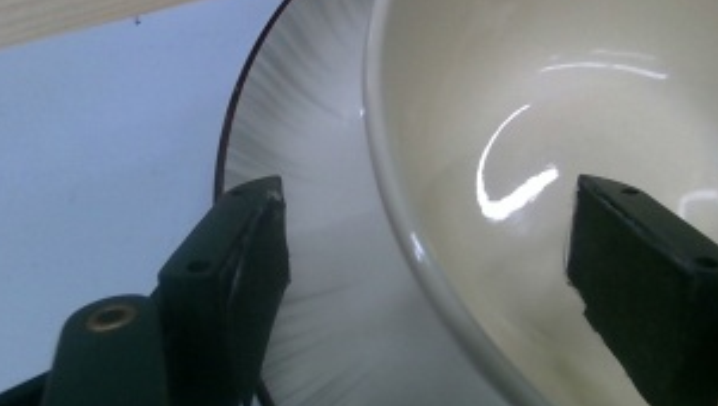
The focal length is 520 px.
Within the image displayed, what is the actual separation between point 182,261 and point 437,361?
0.245ft

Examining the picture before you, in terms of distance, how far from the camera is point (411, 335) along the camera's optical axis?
12.5cm

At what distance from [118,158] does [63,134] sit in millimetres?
17

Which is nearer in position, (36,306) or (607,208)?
(607,208)

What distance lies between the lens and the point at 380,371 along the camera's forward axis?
11.9 centimetres

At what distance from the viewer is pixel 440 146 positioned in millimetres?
135

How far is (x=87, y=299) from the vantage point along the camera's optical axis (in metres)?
0.133

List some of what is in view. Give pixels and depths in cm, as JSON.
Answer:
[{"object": "plate", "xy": [313, 132], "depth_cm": 13.2}]

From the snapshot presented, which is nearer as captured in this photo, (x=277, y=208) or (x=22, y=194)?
(x=277, y=208)

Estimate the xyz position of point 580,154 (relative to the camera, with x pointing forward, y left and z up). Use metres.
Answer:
(0.142, -0.062, 0.014)

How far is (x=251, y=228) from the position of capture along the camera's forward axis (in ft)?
0.251

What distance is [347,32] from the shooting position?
13.8 centimetres

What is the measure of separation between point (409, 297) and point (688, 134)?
9.4cm

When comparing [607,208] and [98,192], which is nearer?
[607,208]

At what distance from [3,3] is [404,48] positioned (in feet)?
0.566

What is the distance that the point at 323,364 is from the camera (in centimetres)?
11.3

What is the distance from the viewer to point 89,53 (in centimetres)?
15.5

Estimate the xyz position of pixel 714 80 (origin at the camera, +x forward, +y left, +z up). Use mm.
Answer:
(142, -102, 35)
